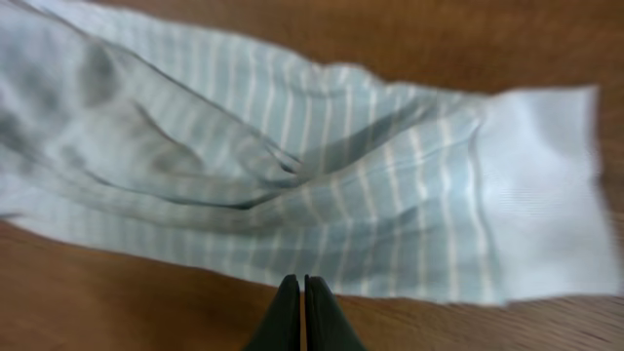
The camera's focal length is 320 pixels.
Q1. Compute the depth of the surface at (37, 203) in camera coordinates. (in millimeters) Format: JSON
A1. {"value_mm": 166}

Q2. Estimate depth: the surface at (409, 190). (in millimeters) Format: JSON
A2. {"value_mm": 126}

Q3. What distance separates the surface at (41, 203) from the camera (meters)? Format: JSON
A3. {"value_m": 0.166}

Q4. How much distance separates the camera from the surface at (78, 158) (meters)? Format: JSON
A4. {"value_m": 0.160}

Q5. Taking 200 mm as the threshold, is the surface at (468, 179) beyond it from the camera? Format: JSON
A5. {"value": false}

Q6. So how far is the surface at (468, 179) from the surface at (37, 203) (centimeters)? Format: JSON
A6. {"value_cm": 21.1}

